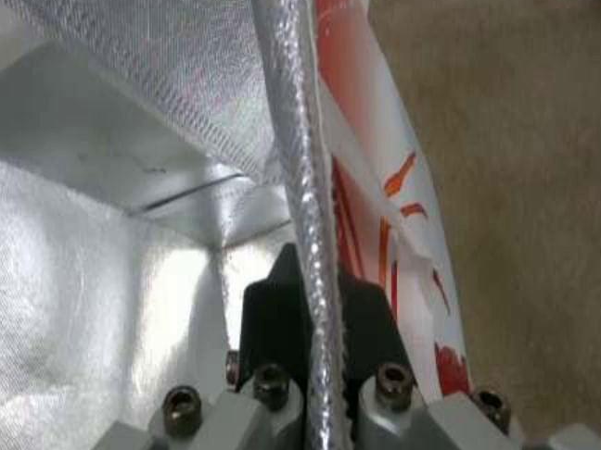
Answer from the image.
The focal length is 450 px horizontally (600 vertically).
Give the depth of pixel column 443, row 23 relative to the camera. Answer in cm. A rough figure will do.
101

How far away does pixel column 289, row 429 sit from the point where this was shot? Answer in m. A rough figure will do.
0.09

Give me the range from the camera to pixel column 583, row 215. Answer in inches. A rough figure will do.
30

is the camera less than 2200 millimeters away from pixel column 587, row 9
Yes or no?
yes

